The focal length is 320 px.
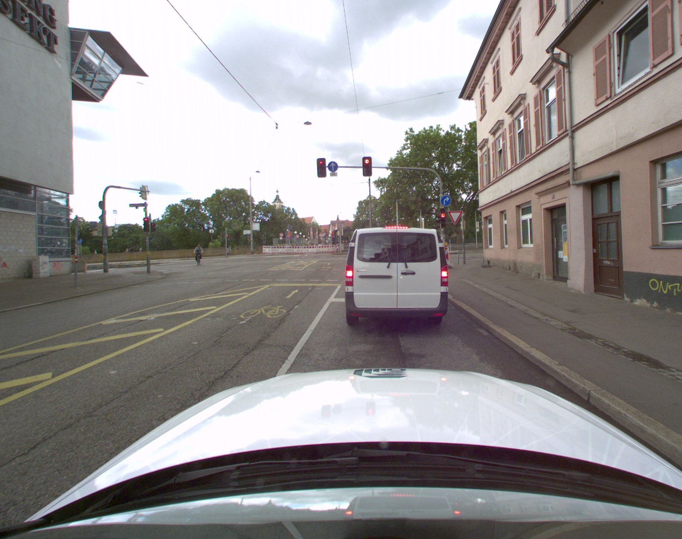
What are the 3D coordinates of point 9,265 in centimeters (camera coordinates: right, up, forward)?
(-1559, 28, 1718)

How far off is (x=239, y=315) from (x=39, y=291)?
11.0 m

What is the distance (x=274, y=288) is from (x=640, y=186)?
10531mm

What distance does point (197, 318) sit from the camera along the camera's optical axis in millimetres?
7317

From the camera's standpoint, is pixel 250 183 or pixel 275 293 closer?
pixel 275 293

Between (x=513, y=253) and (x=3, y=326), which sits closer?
(x=3, y=326)

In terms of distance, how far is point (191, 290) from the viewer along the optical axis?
11.8m

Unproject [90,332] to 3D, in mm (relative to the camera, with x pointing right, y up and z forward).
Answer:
(-4465, -1102, 6462)

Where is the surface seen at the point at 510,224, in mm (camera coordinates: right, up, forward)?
(7801, 2036, 13845)

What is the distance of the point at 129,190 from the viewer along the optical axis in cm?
2600

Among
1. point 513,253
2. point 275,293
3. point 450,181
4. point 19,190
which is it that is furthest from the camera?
point 450,181

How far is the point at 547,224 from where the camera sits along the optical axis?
34.3 feet

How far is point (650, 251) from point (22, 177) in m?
23.8

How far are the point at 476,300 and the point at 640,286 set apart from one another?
3.50 meters

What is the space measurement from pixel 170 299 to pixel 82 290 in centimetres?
650

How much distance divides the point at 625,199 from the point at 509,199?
23.8ft

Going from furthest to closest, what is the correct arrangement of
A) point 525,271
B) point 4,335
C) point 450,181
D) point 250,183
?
point 250,183, point 450,181, point 525,271, point 4,335

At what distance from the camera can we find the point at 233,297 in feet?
33.0

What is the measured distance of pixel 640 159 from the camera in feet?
20.3

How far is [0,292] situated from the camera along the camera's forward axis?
13.6 metres

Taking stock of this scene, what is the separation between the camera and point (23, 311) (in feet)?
32.9

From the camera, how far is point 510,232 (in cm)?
1384

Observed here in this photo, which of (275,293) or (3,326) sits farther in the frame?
(275,293)
